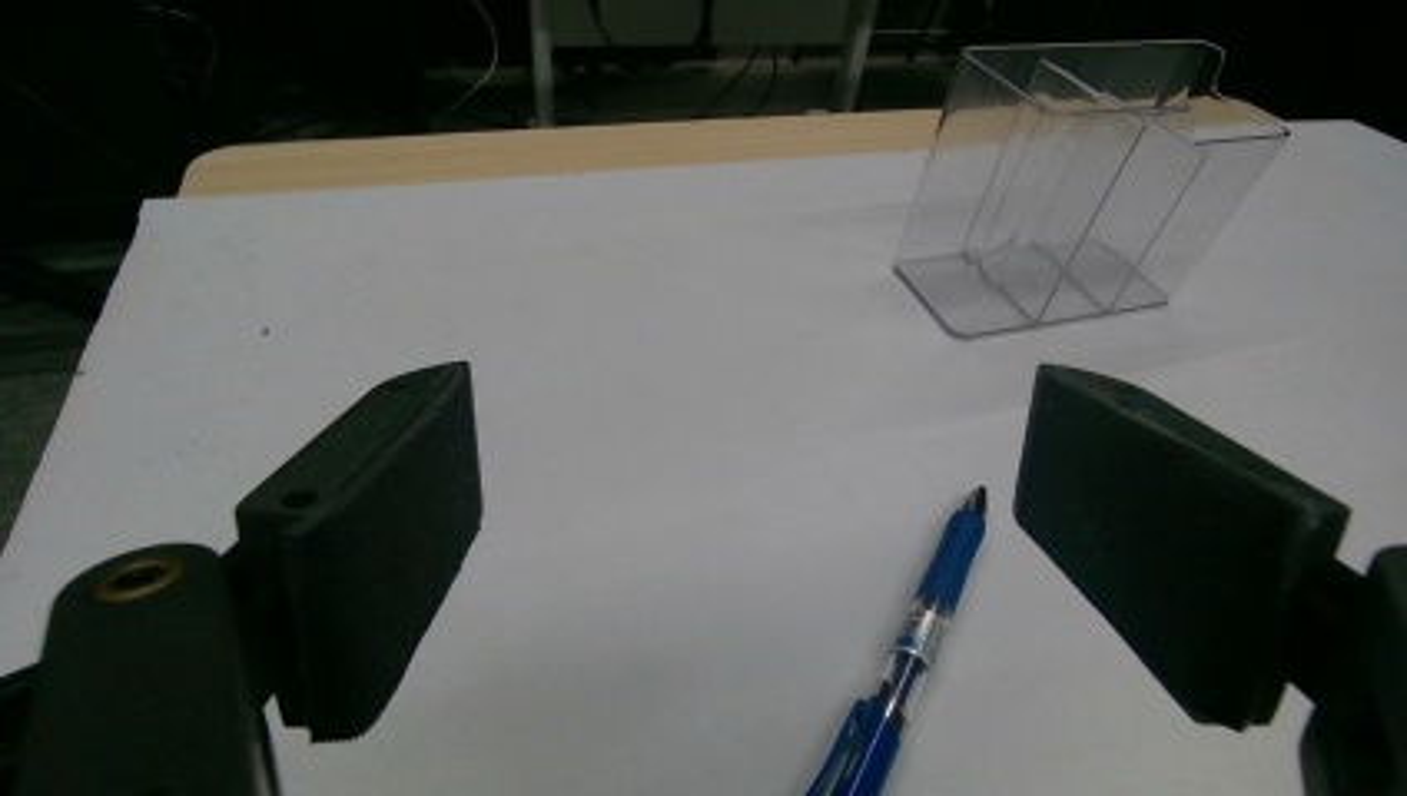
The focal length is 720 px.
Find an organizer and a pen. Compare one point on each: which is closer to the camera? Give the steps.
Organizer: at (1096, 164), depth ≈ 26.3 cm
Pen: at (861, 754), depth ≈ 17.6 cm
Depths: 17.6 < 26.3
Closer to the camera: pen
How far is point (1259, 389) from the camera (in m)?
0.306
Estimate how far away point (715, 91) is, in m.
2.004
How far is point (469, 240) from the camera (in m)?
0.332
